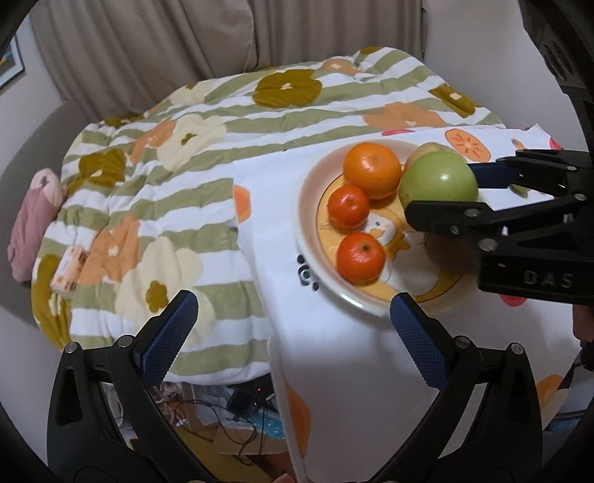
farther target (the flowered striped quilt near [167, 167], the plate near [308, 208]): the flowered striped quilt
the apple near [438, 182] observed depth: 0.118 meters
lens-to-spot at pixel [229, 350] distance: 0.421 meters
